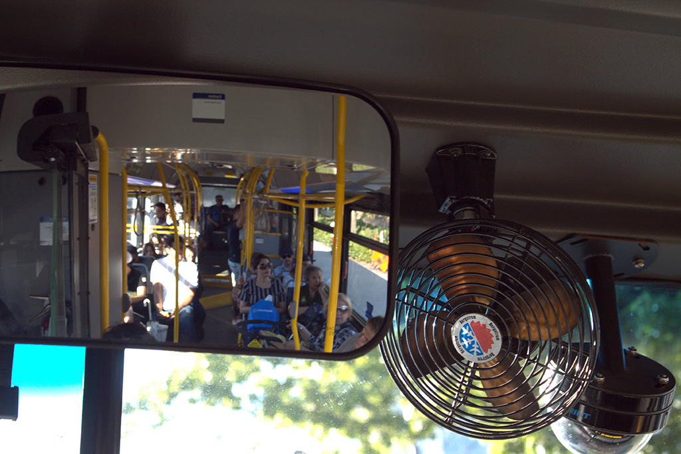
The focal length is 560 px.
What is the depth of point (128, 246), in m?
0.445
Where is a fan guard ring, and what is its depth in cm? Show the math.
Position in the image: (511, 309)
Opposite edges: (440, 225), (540, 427)
Apparent size = √((540 − 440)² + (427 − 225)²) = 225 px
Physical size ≈ 18.5 cm
Depth = focal length × physical size / apparent size = 560 × 18.5 / 225 = 46.0 cm
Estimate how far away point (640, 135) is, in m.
0.524
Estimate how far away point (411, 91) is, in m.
0.499
